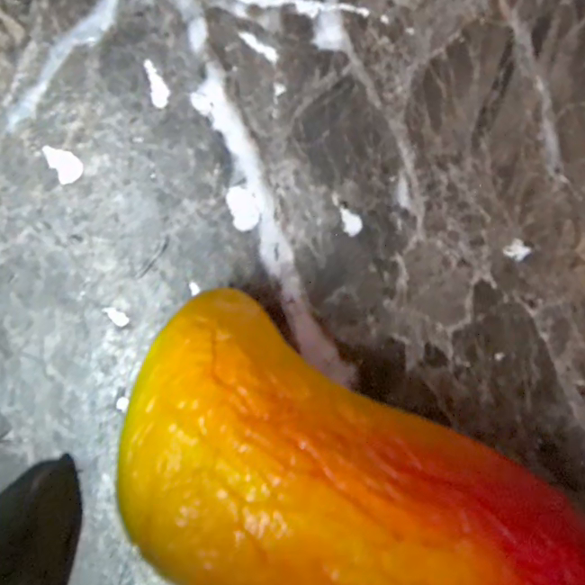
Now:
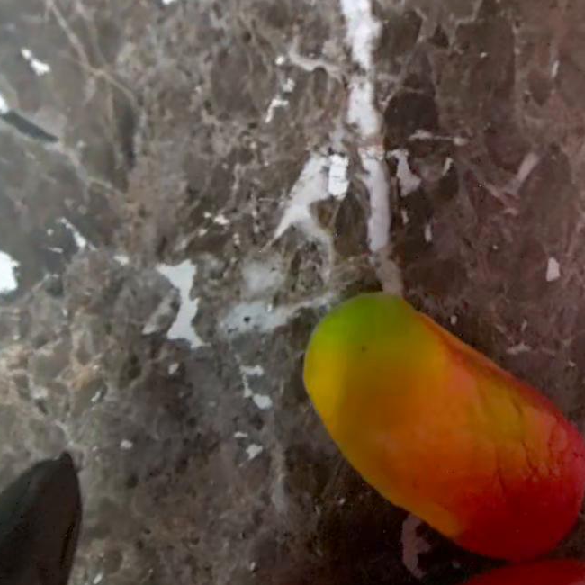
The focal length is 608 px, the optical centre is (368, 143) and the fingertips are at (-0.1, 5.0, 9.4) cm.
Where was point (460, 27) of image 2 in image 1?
[455, 335]
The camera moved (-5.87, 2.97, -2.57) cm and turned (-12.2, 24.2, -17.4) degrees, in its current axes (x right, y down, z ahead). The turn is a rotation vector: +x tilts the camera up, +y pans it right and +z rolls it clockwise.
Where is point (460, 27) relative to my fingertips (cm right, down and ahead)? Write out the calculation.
Match in image 1: (455, 335)
Lens distortion: small
With the camera's turn undone = (455, 335) rotated by (12.2, -24.2, 17.4) degrees = (155, 183)
Shift in x = 155 - 460 = -305 px
Pixels from centre = 155 - 368 = -213 px
Depth = (focal length · move right - pixels from centre · move ahead) / shift = (608 · (-5.87) - (-213) · (-2.57)) / (-305) = (-3568.96 - 547.41) / (-305) = -4116.37 / (-305) = 13.5 cm
Right of the camera ≈ 2.0 cm
Down from the camera ≈ -2.4 cm
From the fingertips = (right, down, depth) - fingertips = (2.0, -2.4, 13.5) - (-0.1, 5.0, 9.4) = (2.1, -7.4, 4.1) cm
Would the fingertips close on that exact spot? no
